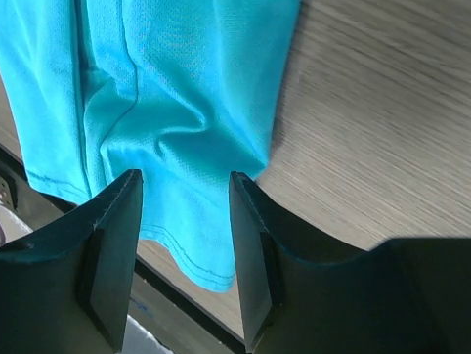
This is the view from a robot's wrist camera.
Are you pointing at the turquoise cloth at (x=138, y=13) closely enough that the miss is under 0.02 m? Yes or no? no
Tell me whether the jaws would still fall short of the turquoise cloth once pushed 0.15 m along their axis. Yes or no? no
